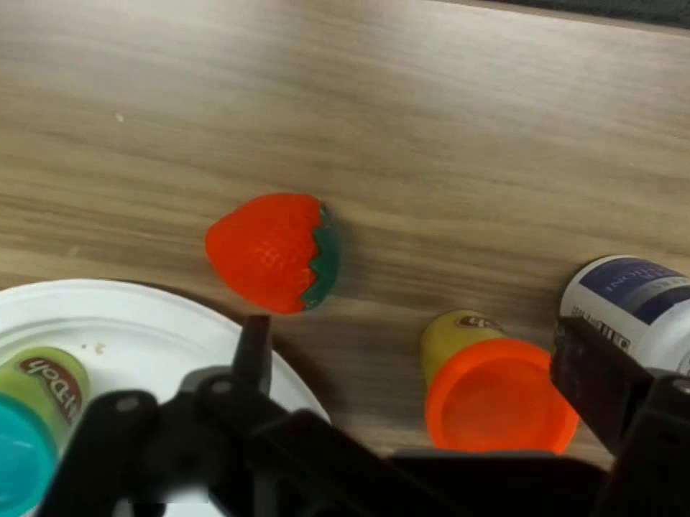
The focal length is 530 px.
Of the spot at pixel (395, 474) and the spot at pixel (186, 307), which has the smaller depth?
The nearer one is the spot at pixel (395, 474).
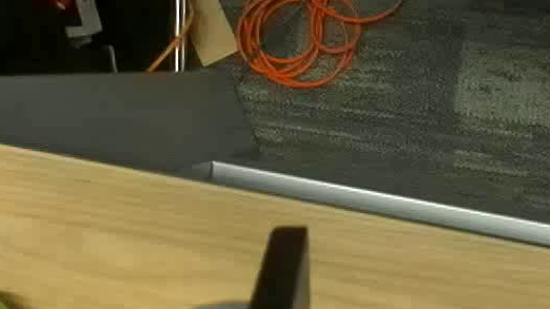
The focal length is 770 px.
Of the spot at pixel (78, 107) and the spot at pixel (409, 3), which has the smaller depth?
The nearer one is the spot at pixel (78, 107).
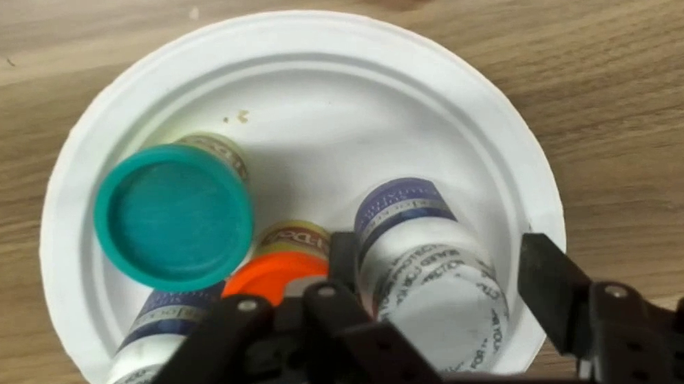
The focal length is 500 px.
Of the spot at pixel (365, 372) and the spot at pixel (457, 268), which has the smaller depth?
The nearer one is the spot at pixel (365, 372).
